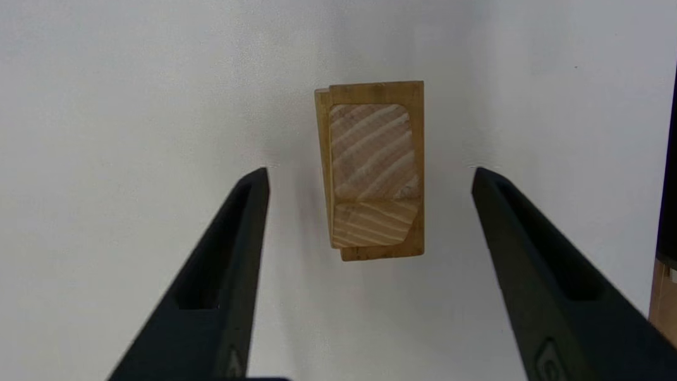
> Ranking point (63, 343) and the large white table located at (94, 124) by distance from the camera, which comes out farther?
point (63, 343)
> Seen from the camera, which is farther off, point (502, 65) or point (164, 345)?
point (502, 65)
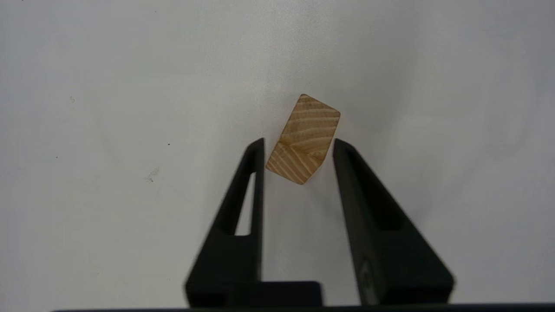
> Ranking point (111, 16) and point (131, 263) by distance from the camera, which comes out farther?
point (131, 263)
